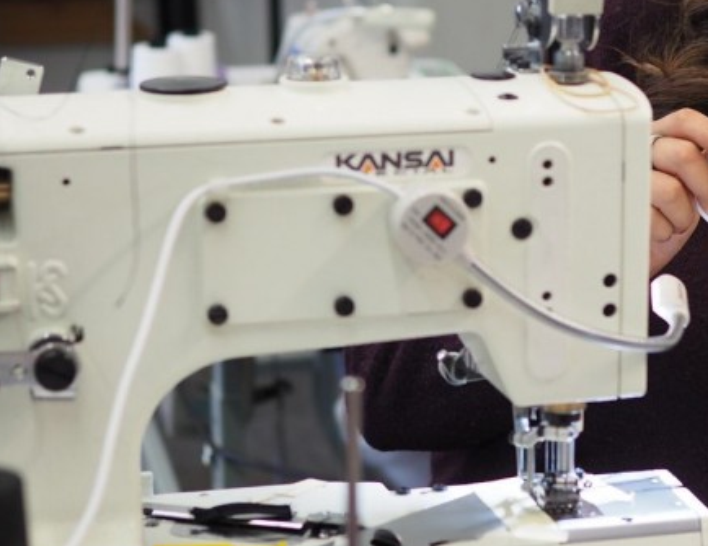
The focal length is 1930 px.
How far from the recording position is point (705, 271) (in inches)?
71.5

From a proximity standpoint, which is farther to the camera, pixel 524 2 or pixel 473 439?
pixel 473 439

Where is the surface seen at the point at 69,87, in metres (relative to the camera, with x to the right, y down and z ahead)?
(-0.55, -0.36, 3.80)

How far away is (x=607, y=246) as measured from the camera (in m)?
1.29

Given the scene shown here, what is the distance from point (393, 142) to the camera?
1225 millimetres

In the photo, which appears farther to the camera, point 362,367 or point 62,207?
point 362,367

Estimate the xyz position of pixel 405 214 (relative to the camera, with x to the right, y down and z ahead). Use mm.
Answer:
(33, -37, 1221)

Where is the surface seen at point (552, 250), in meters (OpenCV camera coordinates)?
(0.13, -0.02, 1.27)

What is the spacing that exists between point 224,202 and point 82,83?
6.01ft

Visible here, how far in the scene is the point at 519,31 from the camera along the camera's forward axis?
1387 millimetres

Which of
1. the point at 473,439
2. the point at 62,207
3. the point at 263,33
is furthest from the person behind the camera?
the point at 263,33

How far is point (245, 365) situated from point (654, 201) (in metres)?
2.02

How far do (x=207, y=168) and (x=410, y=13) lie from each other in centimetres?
202

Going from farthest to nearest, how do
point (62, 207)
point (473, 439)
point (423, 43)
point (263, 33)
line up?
point (263, 33)
point (423, 43)
point (473, 439)
point (62, 207)

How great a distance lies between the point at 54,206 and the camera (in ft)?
3.89

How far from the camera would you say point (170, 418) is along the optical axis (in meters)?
3.87

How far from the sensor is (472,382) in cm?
171

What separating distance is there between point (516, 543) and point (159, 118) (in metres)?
0.38

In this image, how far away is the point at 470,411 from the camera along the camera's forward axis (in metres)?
1.76

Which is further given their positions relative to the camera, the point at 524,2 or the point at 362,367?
the point at 362,367

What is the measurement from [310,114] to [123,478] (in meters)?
0.26

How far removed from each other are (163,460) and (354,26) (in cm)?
78

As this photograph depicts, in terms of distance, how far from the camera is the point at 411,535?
1.32m
